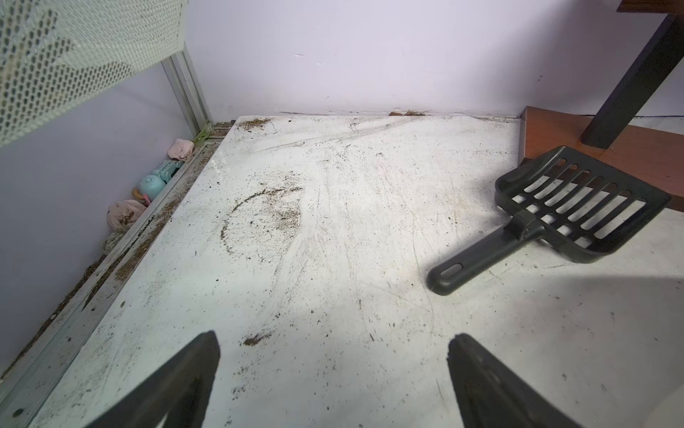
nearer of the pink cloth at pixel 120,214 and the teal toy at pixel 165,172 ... the pink cloth
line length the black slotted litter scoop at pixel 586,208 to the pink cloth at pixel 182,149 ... 0.514 metres
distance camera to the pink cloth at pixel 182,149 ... 0.371 metres
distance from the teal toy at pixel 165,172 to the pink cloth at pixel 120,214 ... 0.077 metres
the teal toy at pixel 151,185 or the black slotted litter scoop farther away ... the teal toy
